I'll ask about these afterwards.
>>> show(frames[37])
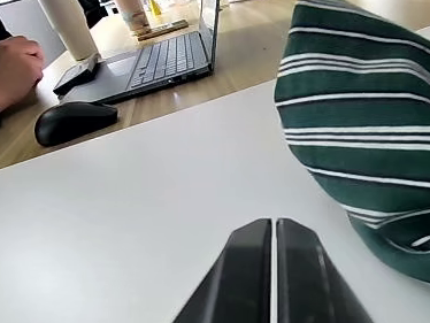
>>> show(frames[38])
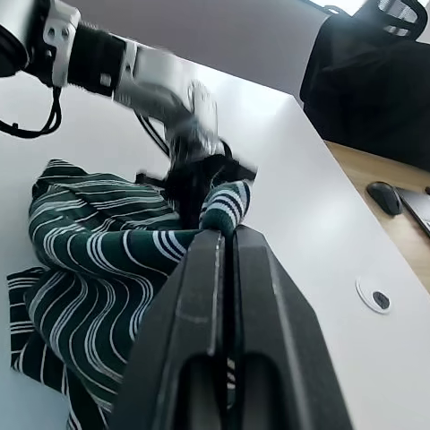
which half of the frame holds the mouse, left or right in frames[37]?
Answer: left
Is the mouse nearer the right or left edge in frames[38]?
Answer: right
